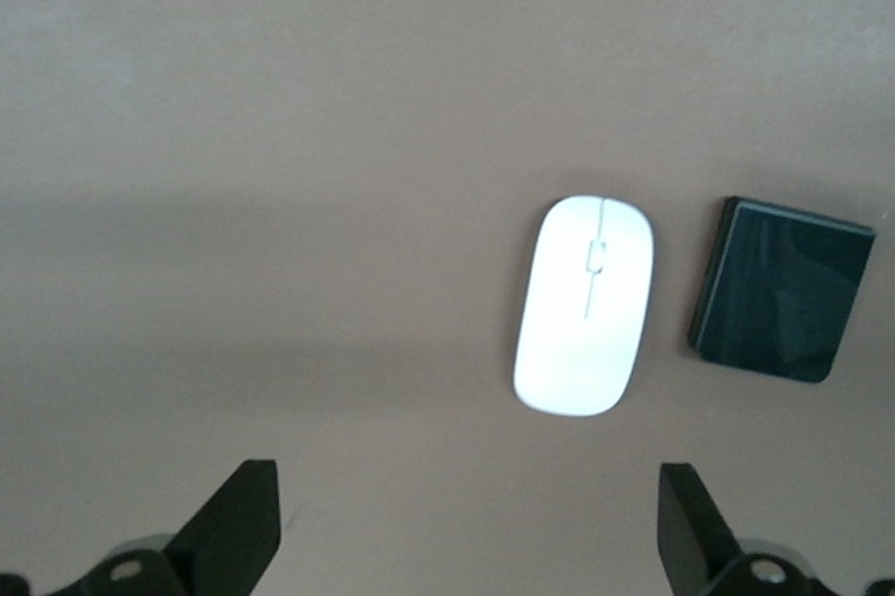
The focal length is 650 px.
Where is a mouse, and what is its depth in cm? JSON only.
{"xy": [591, 269], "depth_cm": 30.3}
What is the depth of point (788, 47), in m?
0.306
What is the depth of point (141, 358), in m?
0.332
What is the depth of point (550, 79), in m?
0.308
